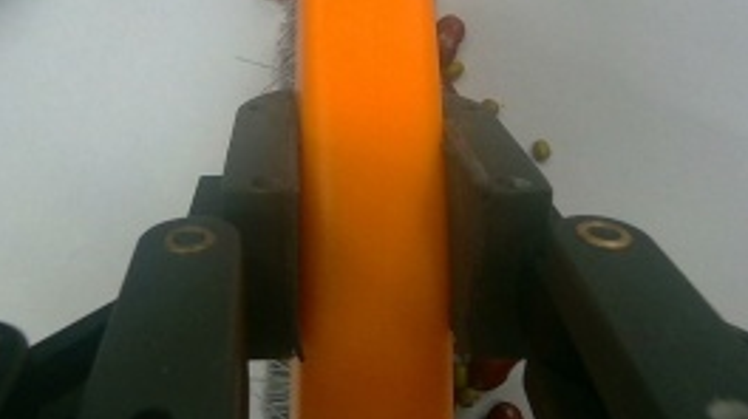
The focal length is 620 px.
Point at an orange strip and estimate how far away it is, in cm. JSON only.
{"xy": [375, 369], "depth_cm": 8.4}
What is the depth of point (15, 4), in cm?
20.1
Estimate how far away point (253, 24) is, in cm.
17.5
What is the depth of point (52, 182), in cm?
17.8
